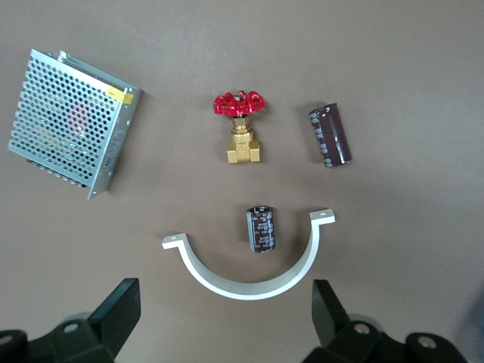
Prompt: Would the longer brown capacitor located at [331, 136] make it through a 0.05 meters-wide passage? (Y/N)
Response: Y

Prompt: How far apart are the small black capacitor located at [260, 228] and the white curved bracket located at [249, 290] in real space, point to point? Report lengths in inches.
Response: approx 3.6 inches

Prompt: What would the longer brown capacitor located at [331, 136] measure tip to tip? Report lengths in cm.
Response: Probably 6.3 centimeters.

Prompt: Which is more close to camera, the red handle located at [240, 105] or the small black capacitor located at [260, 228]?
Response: The nearer one is the red handle.

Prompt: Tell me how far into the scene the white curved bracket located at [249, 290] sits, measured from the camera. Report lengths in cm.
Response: Roughly 36.0 centimeters.

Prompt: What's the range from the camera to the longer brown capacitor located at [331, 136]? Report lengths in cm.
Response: 29.7 centimeters.

